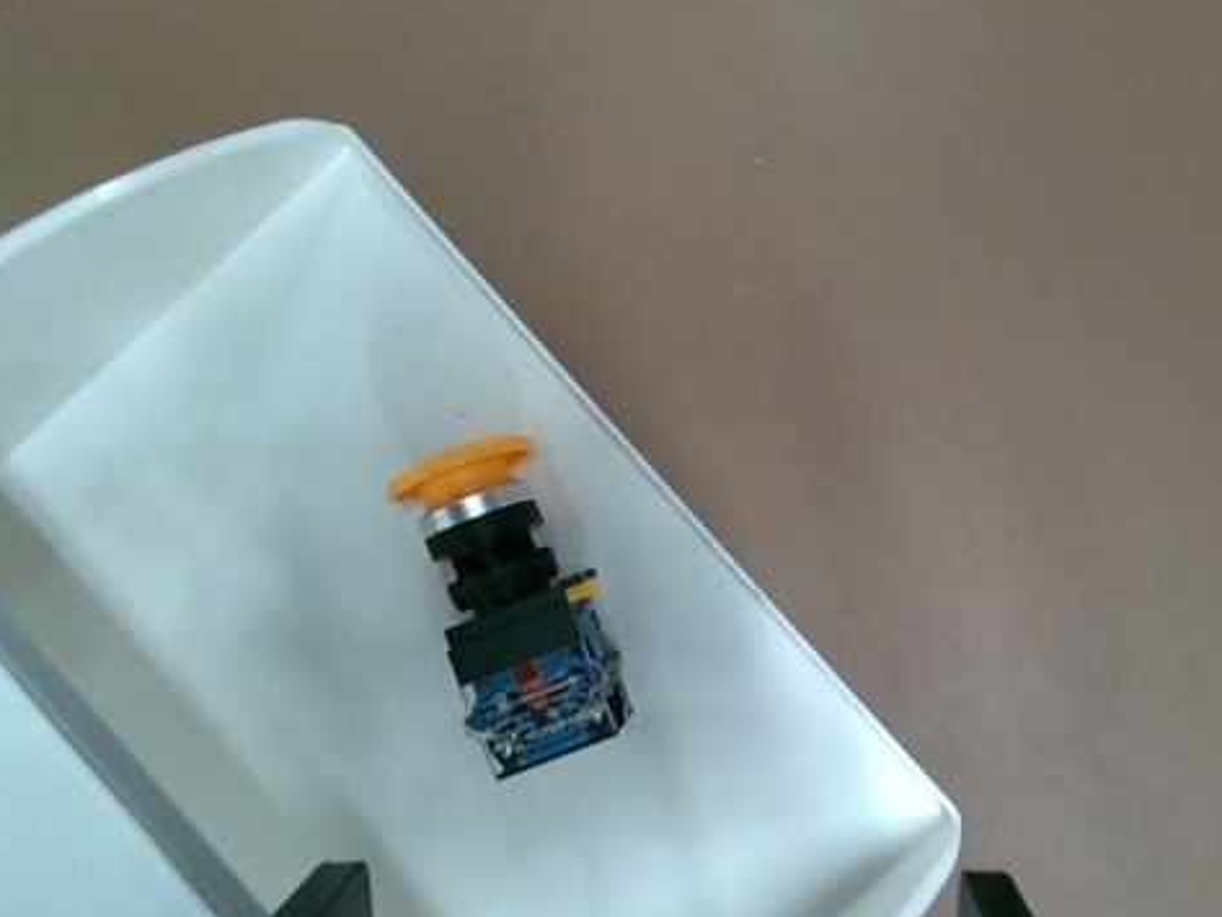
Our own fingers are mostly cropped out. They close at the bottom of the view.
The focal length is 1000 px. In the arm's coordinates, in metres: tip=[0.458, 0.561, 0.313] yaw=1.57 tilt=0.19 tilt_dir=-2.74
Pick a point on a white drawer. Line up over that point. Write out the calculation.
White drawer: at (760, 683)
Going straight down, the gripper lands at: (725, 777)
Error right in the picture ~ 0.010 m
Error up in the picture ~ 0.025 m
Picture right, in the arm's axes = (cos(yaw), sin(yaw)) = (cos(1.57), sin(1.57)) = (0.001, 1.000)
Picture up, in the arm's axes = (-sin(yaw), cos(yaw)) = (-1.000, 0.001)
Move = error right * picture right + error up * picture up = 0.010 * (0.001, 1.000) + 0.025 * (-1.000, 0.001) = (-0.025, 0.010) m
Target = tip + move = (0.458, 0.561) + (-0.025, 0.010) = (0.433, 0.571) m
Length of the move = sqrt((-0.025)**2 + 0.010**2) = 0.027 m
Lined up already (within 0.02 m)? 0.027 >= 0.02, so no
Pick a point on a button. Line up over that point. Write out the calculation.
Button: at (510, 618)
Going straight down, the gripper lands at: (725, 777)
Error right in the picture ~ -0.051 m
Error up in the picture ~ 0.043 m
Picture right, in the arm's axes = (cos(yaw), sin(yaw)) = (cos(1.57), sin(1.57)) = (0.001, 1.000)
Picture up, in the arm's axes = (-sin(yaw), cos(yaw)) = (-1.000, 0.001)
Move = error right * picture right + error up * picture up = -0.051 * (0.001, 1.000) + 0.043 * (-1.000, 0.001) = (-0.043, -0.051) m
Target = tip + move = (0.458, 0.561) + (-0.043, -0.051) = (0.415, 0.510) m
Length of the move = sqrt((-0.043)**2 + (-0.051)**2) = 0.067 m
Lined up already (within 0.02 m)? 0.067 >= 0.02, so no
